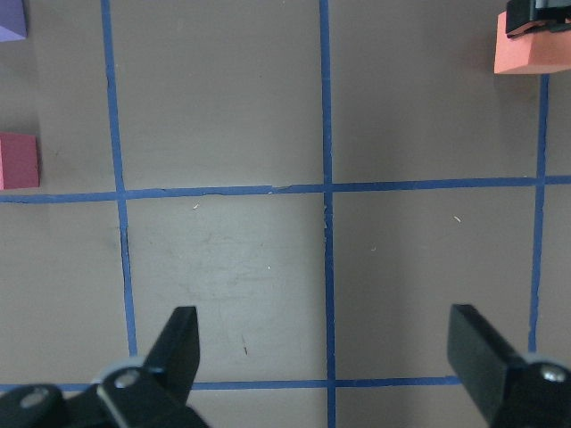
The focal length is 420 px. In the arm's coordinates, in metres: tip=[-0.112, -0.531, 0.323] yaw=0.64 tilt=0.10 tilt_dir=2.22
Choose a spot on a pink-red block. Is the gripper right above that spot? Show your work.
Pink-red block: pixel (19, 152)
Spot straight below the gripper: (309, 217)
Offset right in the image ≈ -0.316 m
Offset up in the image ≈ 0.077 m
Image right, in the arm's axes = (cos(yaw), sin(yaw)) = (cos(0.64), sin(0.64)) = (0.802, 0.597)
Image up, in the arm's axes = (-sin(yaw), cos(yaw)) = (-0.597, 0.802)
Move = offset right · image right + offset up · image up = -0.316 · (0.802, 0.597) + 0.077 · (-0.597, 0.802) = (-0.299, -0.127) m
New position = tip + move = (-0.112, -0.531) + (-0.299, -0.127) = (-0.411, -0.658) m
Length of the move = √((-0.299)² + (-0.127)²) = 0.325 m
Lined up (within 0.02 m)? 0.325 ≥ 0.02, so no
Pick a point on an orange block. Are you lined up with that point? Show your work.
Orange block: pixel (542, 53)
Spot straight below the gripper: (309, 217)
Offset right in the image ≈ 0.221 m
Offset up in the image ≈ 0.162 m
Image right, in the arm's axes = (cos(yaw), sin(yaw)) = (cos(0.64), sin(0.64)) = (0.802, 0.597)
Image up, in the arm's axes = (-sin(yaw), cos(yaw)) = (-0.597, 0.802)
Move = offset right · image right + offset up · image up = 0.221 · (0.802, 0.597) + 0.162 · (-0.597, 0.802) = (0.081, 0.262) m
New position = tip + move = (-0.112, -0.531) + (0.081, 0.262) = (-0.031, -0.269) m
Length of the move = √(0.081² + 0.262²) = 0.274 m
Lined up (within 0.02 m)? 0.274 ≥ 0.02, so no
